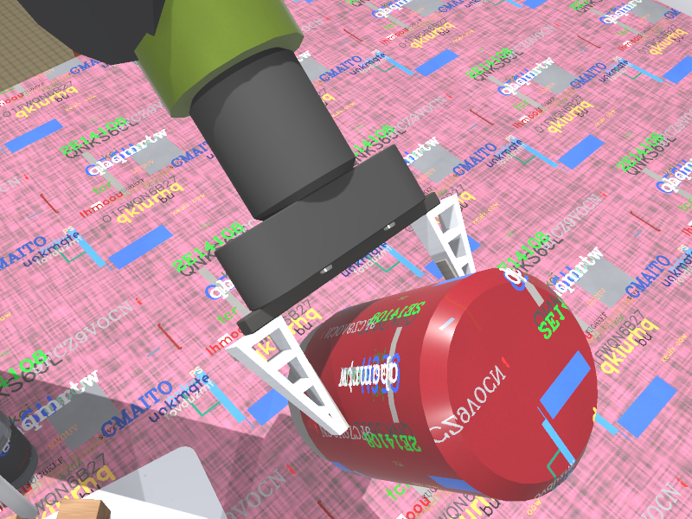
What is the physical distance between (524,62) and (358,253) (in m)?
0.73

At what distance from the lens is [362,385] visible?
24.0 centimetres

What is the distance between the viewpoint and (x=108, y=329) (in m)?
0.65

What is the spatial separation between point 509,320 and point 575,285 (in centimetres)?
49.3

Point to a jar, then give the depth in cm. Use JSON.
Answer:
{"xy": [457, 387], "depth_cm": 20.8}

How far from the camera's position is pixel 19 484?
550 mm

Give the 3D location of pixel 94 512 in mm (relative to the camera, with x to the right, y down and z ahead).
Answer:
(-190, 191, 512)

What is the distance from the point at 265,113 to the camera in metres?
0.24

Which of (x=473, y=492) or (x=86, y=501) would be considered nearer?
(x=473, y=492)

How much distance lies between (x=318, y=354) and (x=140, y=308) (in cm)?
42.7

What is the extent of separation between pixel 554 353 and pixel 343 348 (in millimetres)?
78

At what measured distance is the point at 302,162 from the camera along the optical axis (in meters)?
0.24

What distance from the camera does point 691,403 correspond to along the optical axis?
606 millimetres

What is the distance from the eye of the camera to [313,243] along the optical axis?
243 millimetres

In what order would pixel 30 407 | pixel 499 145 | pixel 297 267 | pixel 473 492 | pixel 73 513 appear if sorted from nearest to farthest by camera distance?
pixel 473 492, pixel 297 267, pixel 73 513, pixel 30 407, pixel 499 145

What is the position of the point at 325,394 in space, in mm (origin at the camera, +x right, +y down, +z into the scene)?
(-7, 49, 246)

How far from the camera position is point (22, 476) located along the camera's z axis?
0.55 metres

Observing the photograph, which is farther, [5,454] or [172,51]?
[5,454]
